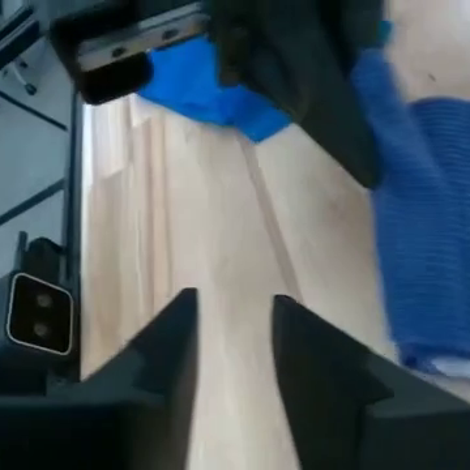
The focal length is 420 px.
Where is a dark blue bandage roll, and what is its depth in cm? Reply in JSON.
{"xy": [449, 306], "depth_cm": 12.4}
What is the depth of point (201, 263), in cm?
23.8
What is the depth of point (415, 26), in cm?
23.3
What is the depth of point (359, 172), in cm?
14.5
